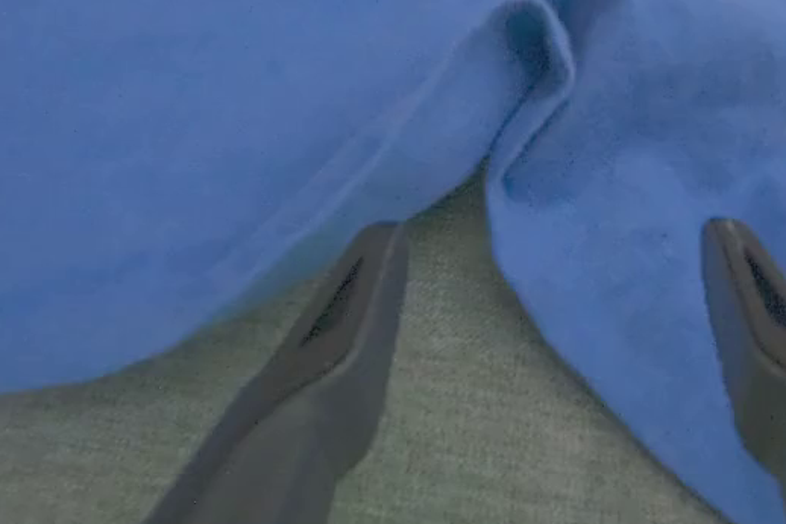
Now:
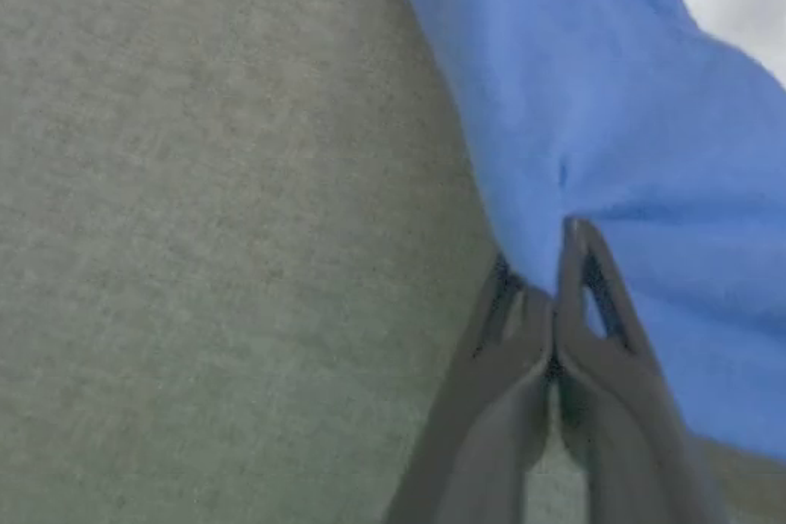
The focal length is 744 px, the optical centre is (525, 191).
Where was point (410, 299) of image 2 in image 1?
hidden
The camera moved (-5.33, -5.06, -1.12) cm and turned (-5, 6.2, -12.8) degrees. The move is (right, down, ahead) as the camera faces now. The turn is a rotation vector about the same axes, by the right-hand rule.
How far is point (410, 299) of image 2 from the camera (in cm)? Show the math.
Same point in image 1: hidden, so can't triangulate
Depth by eye: about 14.8 cm
